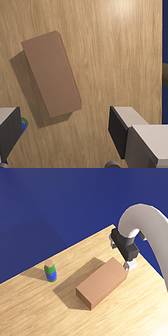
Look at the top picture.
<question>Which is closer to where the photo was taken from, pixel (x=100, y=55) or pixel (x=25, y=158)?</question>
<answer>pixel (x=100, y=55)</answer>
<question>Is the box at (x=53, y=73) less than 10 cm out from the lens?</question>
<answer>nope</answer>
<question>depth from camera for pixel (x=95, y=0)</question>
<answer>approximately 34.4 cm</answer>
